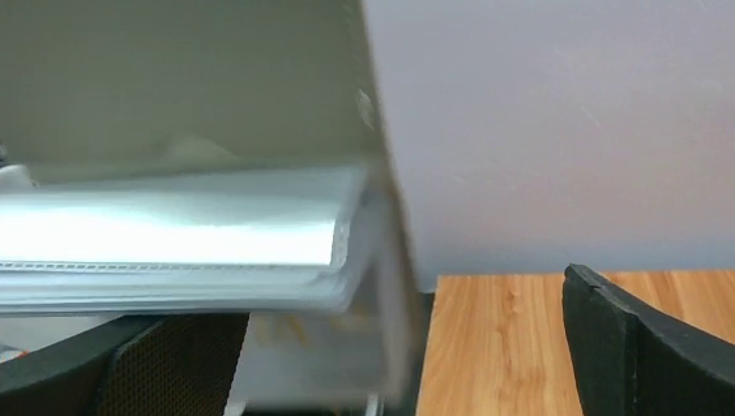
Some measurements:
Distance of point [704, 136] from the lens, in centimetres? 54.9
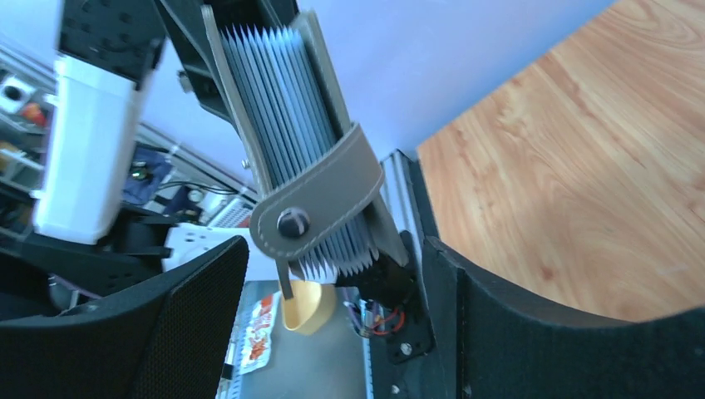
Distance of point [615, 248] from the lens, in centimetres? 35.7
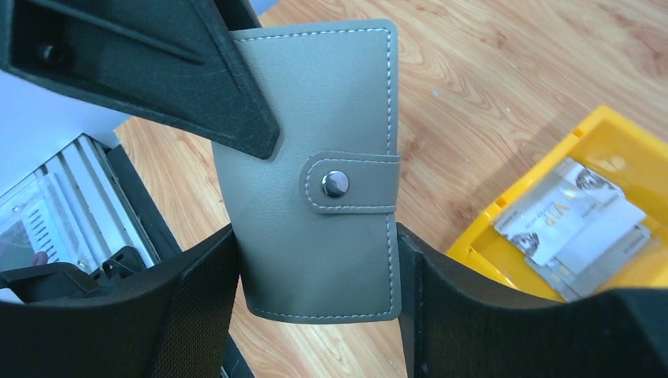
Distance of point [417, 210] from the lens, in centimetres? 36.2
